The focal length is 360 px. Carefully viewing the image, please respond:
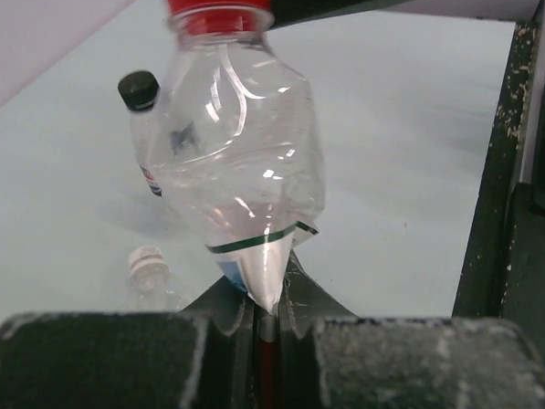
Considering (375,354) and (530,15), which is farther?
(530,15)

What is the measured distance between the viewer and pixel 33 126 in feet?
1.750

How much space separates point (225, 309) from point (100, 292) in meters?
0.315

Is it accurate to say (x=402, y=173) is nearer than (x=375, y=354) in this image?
No

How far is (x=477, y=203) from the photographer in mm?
346

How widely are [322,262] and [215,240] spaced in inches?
9.92

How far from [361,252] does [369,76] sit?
26.9 centimetres

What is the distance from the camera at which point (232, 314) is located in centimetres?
7.9

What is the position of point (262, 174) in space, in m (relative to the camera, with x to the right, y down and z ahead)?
(-0.003, -0.008, 0.093)

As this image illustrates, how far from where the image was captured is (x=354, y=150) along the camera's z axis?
0.407 m

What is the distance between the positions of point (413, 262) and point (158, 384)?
1.050ft

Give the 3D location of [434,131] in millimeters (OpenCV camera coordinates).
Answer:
(186, -84, 407)

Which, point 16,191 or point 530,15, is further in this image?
point 530,15

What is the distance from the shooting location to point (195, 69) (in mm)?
99

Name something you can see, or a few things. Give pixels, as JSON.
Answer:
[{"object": "small clear thin-walled plastic bottle", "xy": [238, 161]}]

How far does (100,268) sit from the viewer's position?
1.197 feet

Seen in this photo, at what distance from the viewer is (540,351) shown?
0.846 ft

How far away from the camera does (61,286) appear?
0.360 meters
